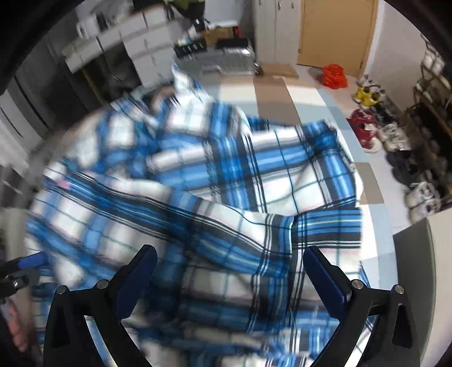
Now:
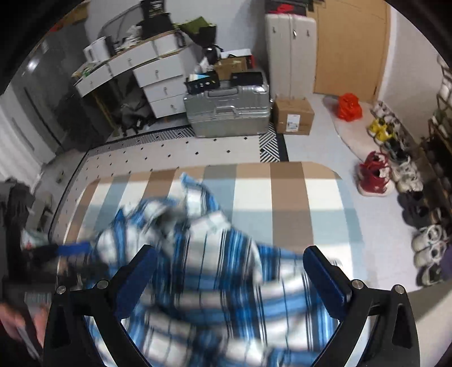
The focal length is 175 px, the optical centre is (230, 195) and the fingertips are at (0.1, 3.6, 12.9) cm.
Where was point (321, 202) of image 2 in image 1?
[305, 99]
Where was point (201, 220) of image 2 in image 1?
[188, 93]
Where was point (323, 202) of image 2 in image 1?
[307, 99]
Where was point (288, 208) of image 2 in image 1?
[271, 100]
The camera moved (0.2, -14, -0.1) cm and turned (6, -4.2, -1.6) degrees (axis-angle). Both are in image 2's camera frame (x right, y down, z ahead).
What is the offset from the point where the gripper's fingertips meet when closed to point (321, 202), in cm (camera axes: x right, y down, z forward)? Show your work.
In image 1: (305, 99)
Lens distortion: too large to triangulate
Depth: about 24.3 cm
Right of the camera: about 13.9 cm
Down from the camera: about 1.2 cm
Offset = (right, down, depth) - fingertips = (13.9, 1.2, 24.3) - (0.1, 3.6, 12.9) = (13.8, -2.4, 11.4) cm
Is that point where the fingertips would close? no
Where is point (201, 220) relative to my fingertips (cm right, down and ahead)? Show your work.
In image 1: (188, 93)
Lens distortion: too large to triangulate
Depth: about 21.2 cm
Right of the camera: about -3.7 cm
Down from the camera: about 3.1 cm
Offset = (right, down, depth) - fingertips = (-3.7, 3.1, 21.2) - (0.1, 3.6, 12.9) = (-3.8, -0.5, 8.3) cm
Is that point where the fingertips would close? no
